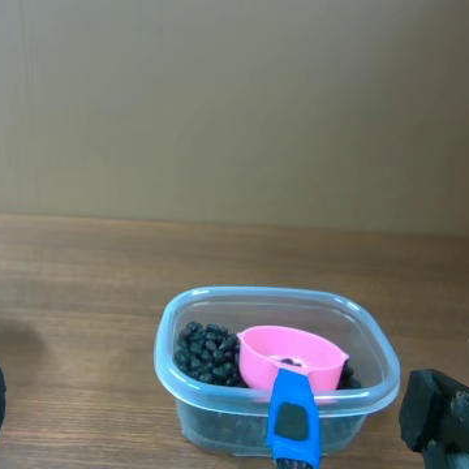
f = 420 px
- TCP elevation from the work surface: 18.8 centimetres.
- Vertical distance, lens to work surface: 26.1 centimetres.
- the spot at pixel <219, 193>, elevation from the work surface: 4.6 centimetres.
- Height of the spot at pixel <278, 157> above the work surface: 10.5 centimetres.
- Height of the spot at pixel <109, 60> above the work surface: 21.9 centimetres.
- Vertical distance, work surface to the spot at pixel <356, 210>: 3.3 centimetres.
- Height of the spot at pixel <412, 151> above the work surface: 12.7 centimetres.
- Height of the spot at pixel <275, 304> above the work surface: 6.5 centimetres.
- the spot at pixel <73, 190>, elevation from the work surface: 3.8 centimetres.
